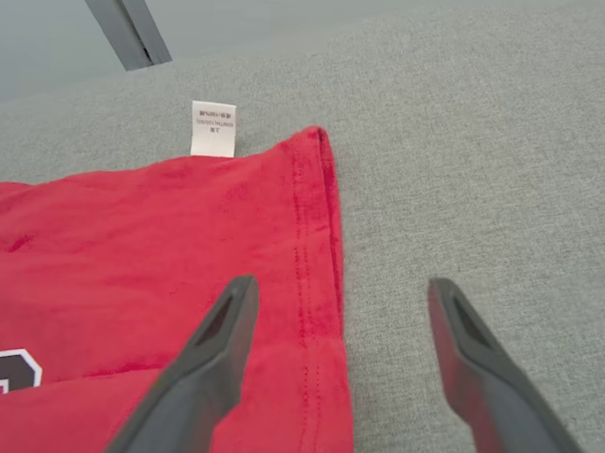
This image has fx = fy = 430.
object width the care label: 0.025 m
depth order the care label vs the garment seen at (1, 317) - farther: the care label
